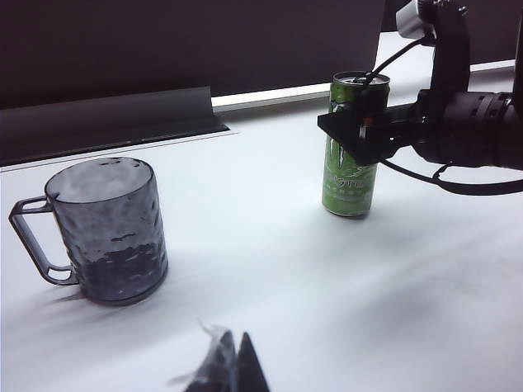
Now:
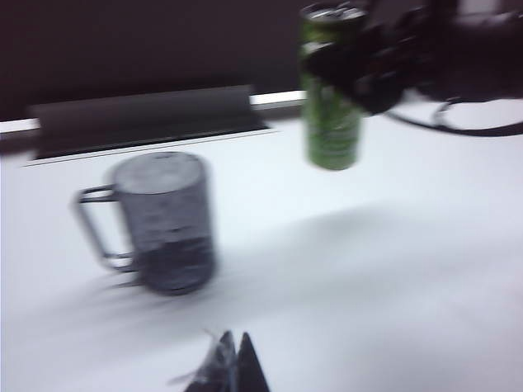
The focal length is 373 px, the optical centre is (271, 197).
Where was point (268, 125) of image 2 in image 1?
[229, 127]
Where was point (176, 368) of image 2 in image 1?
[120, 383]
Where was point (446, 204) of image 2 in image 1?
[400, 201]
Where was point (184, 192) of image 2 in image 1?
[124, 199]
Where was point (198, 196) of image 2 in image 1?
[144, 203]
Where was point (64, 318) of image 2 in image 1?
[3, 335]
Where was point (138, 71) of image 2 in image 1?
[90, 73]
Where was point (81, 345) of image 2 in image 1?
[20, 363]
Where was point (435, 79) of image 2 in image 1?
moved
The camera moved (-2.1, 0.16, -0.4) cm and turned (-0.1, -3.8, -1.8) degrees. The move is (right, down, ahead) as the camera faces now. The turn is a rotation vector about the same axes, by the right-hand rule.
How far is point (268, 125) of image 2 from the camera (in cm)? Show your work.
Same point in image 1: (229, 127)
Lens distortion: small
Corrected for the turn = (229, 127) rotated by (0.1, 3.8, 1.8) degrees = (256, 126)
Shift in x = 256 − 268 = -12 px
Pixels from centre = 256 − 271 = -15 px
Depth = (focal length × move right − pixels from centre × move ahead) / shift = (373 × (-2.1) − (-15) × (-0.4)) / (-12) = (-783.3 − 6) / (-12) = -789.3 / (-12) = 65.8 cm
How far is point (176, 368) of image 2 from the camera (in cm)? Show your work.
Same point in image 1: (120, 383)
Lens distortion: small
Corrected for the turn = (120, 383) rotated by (0.1, 3.8, 1.8) degrees = (143, 373)
Shift in x = 143 − 176 = -33 px
Pixels from centre = 143 − 271 = -128 px
Depth = (focal length × move right − pixels from centre × move ahead) / shift = (373 × (-2.1) − (-128) × (-0.4)) / (-33) = (-783.3 − 51.2) / (-33) = -834.5 / (-33) = 25.3 cm
